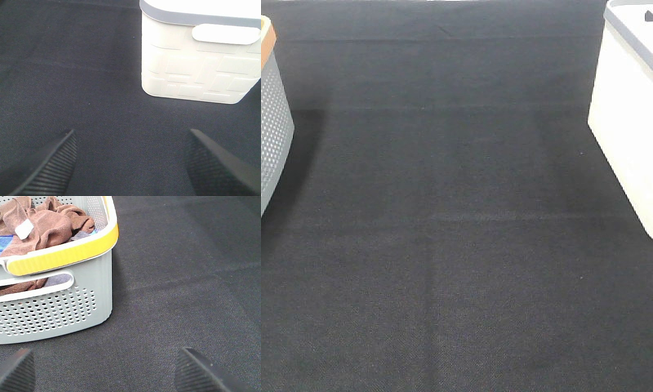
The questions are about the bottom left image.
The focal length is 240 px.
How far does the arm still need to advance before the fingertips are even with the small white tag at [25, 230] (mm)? roughly 359 mm
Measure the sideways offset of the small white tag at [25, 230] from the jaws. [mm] left: 139 mm
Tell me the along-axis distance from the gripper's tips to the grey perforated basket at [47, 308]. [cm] roughly 23.2 cm
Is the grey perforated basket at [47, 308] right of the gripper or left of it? left
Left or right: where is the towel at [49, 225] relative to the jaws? left
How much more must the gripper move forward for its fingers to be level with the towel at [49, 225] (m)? roughly 0.417 m
